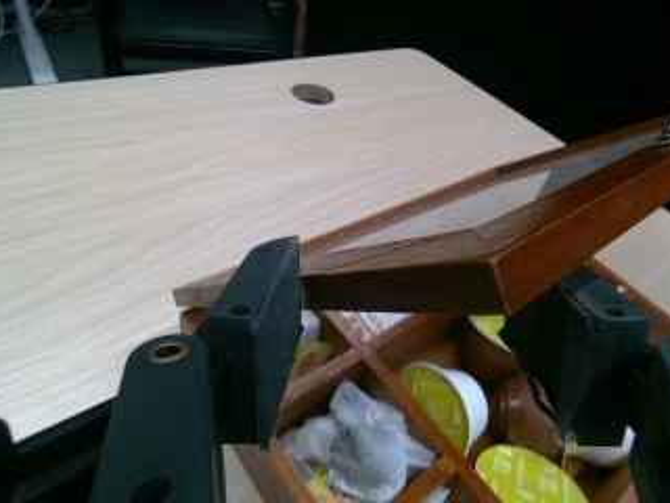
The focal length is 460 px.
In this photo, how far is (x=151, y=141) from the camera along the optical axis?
1.327 ft

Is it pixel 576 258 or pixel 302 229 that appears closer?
pixel 576 258

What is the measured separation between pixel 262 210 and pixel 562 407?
1.011 ft

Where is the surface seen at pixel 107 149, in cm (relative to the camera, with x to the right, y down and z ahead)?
(-18.5, -8.3, 38.6)

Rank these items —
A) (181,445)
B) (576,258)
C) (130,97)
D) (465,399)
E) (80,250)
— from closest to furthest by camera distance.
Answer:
(181,445), (576,258), (465,399), (80,250), (130,97)

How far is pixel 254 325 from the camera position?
0.073m

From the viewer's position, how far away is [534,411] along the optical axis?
0.226m

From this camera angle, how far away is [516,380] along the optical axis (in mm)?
241

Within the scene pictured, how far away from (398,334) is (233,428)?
6.72 inches

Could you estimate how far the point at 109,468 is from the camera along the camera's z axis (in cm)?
5.2

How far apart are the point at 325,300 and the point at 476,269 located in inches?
1.77

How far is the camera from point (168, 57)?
1.079m

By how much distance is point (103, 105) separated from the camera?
1.413 feet

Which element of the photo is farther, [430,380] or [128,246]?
[128,246]

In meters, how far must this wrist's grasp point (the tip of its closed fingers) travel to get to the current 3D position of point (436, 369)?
0.131

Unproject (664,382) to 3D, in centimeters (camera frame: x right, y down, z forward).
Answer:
(4.6, 1.8, 6.0)

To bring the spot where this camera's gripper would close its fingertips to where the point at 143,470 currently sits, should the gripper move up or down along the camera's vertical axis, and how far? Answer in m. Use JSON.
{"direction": "down", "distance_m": 0.016}

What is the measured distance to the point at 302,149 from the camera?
43.5 centimetres

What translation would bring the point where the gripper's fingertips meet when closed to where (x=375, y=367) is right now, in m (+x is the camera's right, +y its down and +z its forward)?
(0.002, 0.049, 0.109)

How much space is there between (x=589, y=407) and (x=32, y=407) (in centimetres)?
25.5

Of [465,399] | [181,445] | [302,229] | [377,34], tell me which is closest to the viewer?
[181,445]

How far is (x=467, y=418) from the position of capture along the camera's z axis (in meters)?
0.212

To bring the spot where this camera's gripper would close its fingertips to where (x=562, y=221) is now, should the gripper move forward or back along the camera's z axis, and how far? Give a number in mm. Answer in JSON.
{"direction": "back", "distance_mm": 37}

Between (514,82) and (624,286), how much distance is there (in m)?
0.820

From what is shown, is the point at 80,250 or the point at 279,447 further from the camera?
the point at 80,250

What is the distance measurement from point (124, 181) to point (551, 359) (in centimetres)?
35.4

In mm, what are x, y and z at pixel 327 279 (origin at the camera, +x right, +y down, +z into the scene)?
(-1, 6, 100)
